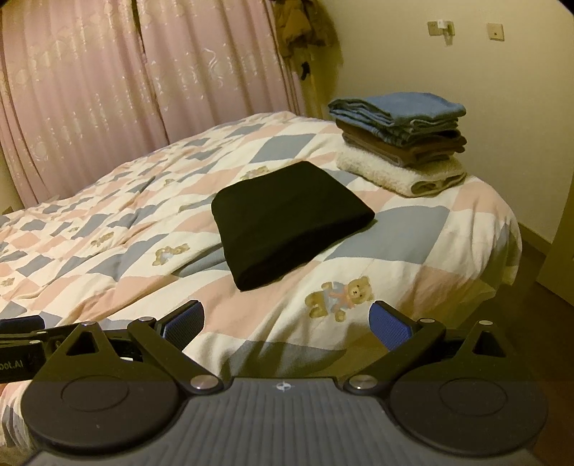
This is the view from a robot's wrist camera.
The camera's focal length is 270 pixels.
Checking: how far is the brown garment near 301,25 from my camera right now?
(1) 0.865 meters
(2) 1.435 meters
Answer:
(2) 1.435 meters
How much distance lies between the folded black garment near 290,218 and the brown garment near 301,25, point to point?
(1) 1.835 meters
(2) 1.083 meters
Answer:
(1) 1.835 meters
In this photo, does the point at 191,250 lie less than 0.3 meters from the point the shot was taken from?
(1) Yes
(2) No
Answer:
(2) No
